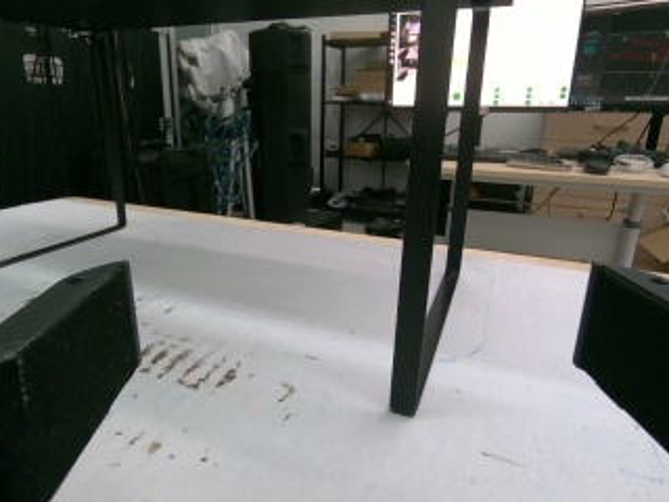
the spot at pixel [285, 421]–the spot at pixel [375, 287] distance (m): 0.17
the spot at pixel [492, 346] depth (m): 0.27
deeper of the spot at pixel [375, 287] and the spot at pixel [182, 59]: spot at pixel [182, 59]
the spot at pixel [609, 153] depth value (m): 1.33
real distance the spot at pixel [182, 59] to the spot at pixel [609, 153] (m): 2.28
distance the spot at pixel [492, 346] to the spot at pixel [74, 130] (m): 2.15
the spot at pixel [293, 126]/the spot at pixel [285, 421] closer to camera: spot at pixel [285, 421]
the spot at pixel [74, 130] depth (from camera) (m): 1.93
